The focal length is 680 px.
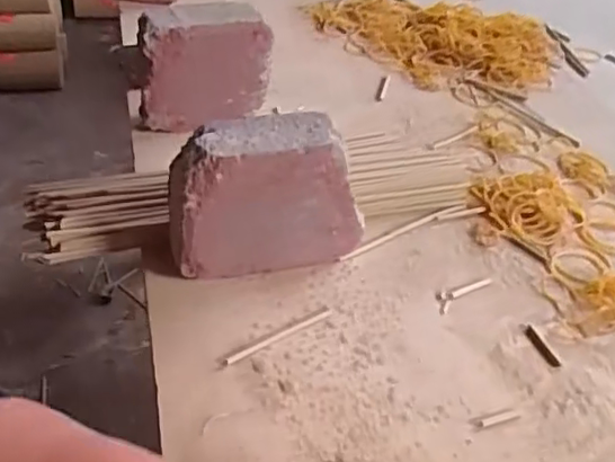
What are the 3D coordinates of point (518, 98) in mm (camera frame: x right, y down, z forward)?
(217, -138, 715)

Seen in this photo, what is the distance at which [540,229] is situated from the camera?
53.0cm

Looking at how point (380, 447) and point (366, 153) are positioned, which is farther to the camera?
point (366, 153)

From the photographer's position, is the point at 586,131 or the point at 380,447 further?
the point at 586,131

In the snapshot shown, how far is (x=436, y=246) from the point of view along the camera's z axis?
504 millimetres

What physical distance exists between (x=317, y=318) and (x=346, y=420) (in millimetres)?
74

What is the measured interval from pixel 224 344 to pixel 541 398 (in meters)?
0.184

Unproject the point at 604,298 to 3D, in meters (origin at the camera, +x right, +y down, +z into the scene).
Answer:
(0.198, 0.044, 0.475)

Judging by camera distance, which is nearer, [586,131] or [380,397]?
[380,397]

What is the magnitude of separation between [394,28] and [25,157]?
49.66 inches

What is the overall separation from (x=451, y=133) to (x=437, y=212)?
0.132m

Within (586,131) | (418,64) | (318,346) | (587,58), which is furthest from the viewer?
(587,58)

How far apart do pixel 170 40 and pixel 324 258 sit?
210 mm

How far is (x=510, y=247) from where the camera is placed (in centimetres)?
51.4

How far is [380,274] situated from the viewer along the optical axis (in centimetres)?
47.3

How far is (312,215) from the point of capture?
432 mm

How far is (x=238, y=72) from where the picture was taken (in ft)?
1.835

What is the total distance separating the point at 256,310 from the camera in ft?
1.390

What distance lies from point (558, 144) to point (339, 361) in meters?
0.359

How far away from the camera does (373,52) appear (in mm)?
770

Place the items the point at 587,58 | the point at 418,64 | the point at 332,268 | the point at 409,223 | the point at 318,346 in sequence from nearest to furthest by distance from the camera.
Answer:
the point at 318,346 → the point at 332,268 → the point at 409,223 → the point at 418,64 → the point at 587,58

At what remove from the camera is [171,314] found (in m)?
0.414

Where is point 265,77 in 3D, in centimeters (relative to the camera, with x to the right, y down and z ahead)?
(-3.7, -13.4, 58.1)
